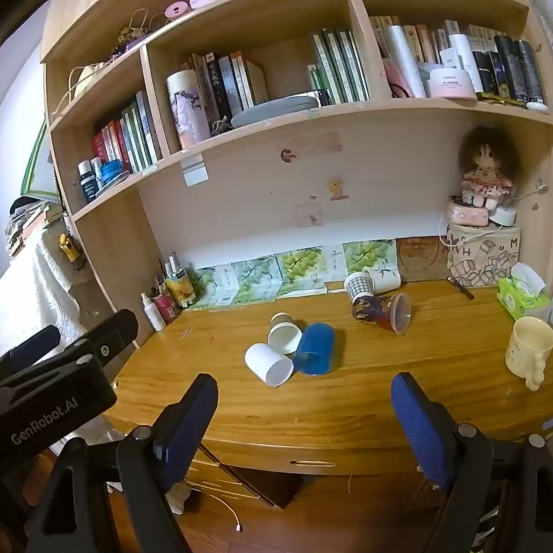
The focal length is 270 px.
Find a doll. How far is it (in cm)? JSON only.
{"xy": [489, 164], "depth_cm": 45.0}
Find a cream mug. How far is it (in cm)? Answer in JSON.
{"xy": [532, 339], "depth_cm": 34.6}
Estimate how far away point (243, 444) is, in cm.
39.1
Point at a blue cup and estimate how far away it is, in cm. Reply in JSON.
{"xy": [314, 351], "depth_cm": 46.4}
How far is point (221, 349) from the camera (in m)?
0.61
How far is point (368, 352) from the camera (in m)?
0.51
